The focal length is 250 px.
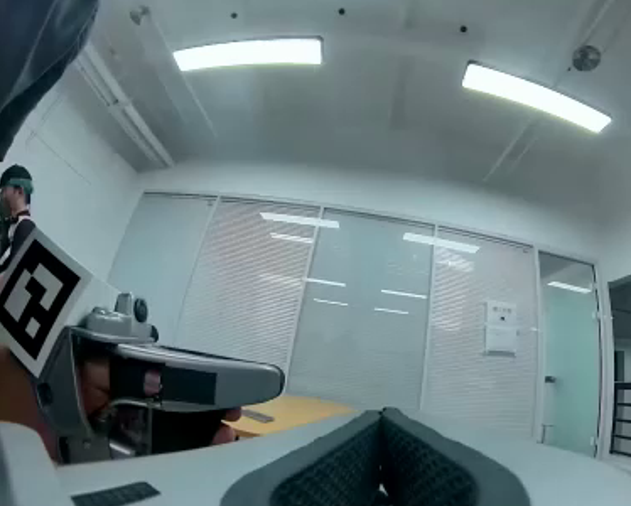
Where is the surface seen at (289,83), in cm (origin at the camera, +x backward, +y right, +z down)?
(-248.8, -33.3, -173.6)

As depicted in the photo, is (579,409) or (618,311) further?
(618,311)

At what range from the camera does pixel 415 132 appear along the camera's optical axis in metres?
2.510

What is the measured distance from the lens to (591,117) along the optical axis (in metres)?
1.114

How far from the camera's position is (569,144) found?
1667 millimetres

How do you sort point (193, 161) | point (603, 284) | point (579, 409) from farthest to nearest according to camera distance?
point (193, 161)
point (603, 284)
point (579, 409)

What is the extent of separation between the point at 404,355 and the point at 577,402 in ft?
6.246

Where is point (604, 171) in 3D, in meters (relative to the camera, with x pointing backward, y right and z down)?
(-1.611, 2.978, -1.034)

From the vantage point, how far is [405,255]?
86.11 inches

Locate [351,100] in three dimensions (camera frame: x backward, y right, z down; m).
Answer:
(-2.472, 0.308, -1.580)

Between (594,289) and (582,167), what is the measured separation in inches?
54.95

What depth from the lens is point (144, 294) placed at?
2.346 m

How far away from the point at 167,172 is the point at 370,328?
302.3cm

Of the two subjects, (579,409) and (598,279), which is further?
(598,279)

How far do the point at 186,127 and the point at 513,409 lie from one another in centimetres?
470.9

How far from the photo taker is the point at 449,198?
243.2 cm

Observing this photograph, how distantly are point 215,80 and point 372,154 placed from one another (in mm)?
1917

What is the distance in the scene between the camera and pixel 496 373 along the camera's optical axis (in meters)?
1.596

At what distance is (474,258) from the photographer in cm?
208.1

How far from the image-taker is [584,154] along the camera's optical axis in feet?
5.374

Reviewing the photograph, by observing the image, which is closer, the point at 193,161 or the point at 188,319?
the point at 188,319

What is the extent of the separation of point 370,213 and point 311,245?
2.091 feet

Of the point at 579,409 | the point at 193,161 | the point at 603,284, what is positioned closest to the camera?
the point at 579,409
